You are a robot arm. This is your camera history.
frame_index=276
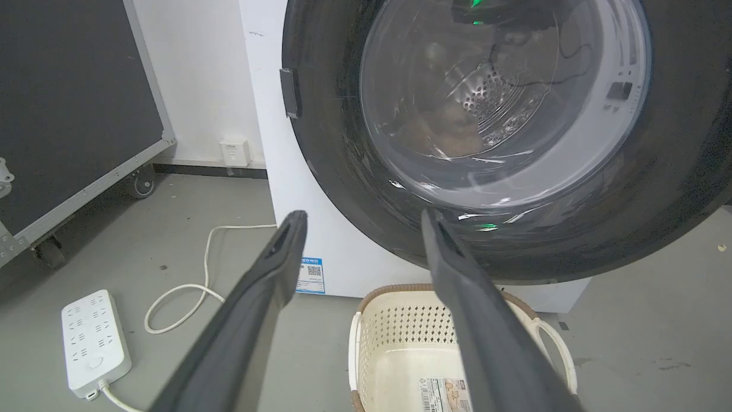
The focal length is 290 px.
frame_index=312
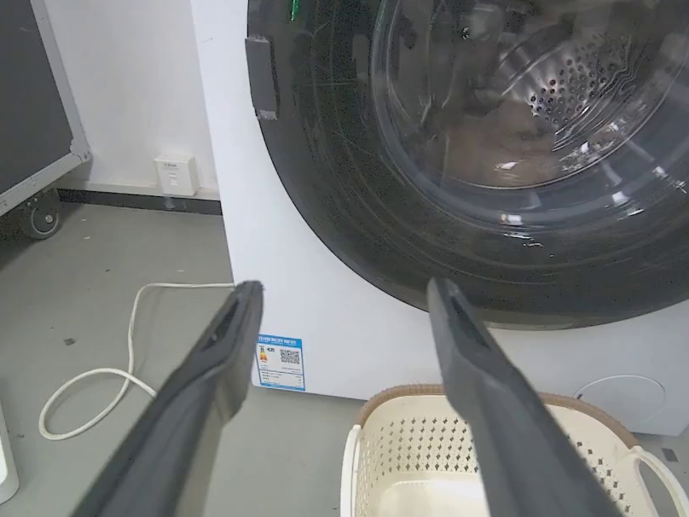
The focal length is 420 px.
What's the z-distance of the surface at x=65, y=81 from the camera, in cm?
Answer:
100.1
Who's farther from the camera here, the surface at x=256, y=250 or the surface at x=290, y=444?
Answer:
surface at x=290, y=444
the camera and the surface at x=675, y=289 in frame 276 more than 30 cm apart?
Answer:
Yes.
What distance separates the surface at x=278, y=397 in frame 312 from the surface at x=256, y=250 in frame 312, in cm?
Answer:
28.2
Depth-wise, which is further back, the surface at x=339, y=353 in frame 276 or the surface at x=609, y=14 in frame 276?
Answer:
surface at x=339, y=353 in frame 276
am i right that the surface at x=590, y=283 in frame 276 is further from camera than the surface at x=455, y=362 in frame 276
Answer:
Yes.
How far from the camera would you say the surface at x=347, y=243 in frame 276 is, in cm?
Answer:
55.8
